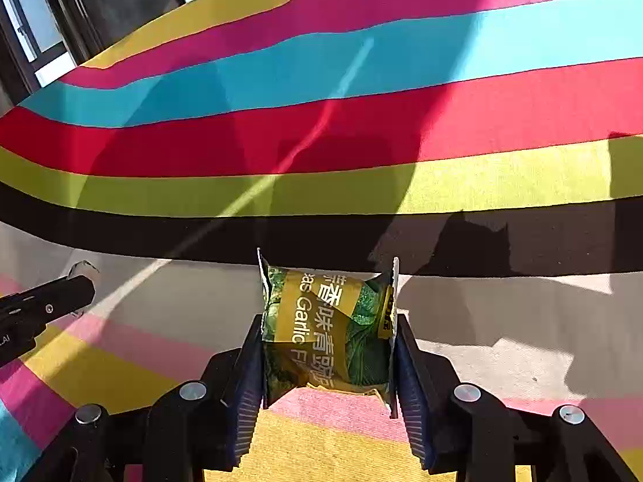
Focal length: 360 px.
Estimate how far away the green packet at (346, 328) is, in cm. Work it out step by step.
Physical span ≈ 4.1 cm
Edge pixels: (261, 328), (395, 328)
Apparent span = 395 - 261 = 134 px
Depth = focal length × physical span / apparent span = 360 × 4.1 / 134 = 11.0 cm
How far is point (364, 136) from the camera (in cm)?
25.4
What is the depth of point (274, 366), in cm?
10.4
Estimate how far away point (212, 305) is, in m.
0.20
